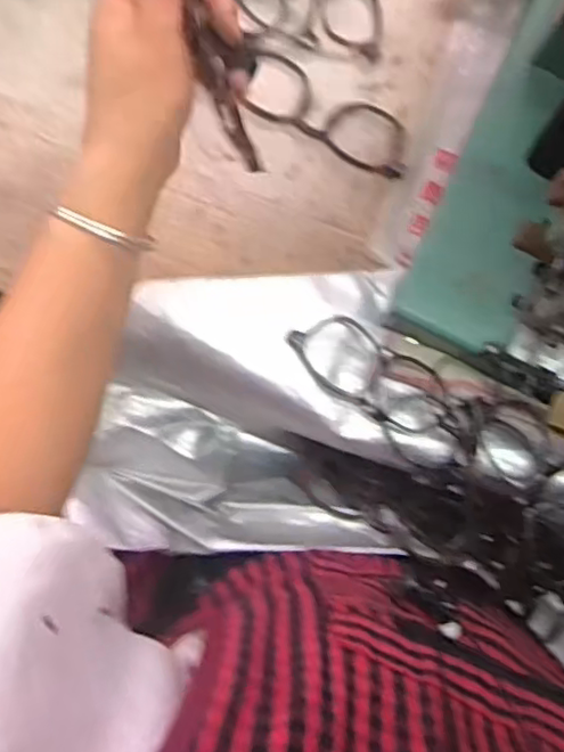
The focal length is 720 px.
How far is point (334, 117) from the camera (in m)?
0.556
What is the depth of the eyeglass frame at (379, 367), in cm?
50.7
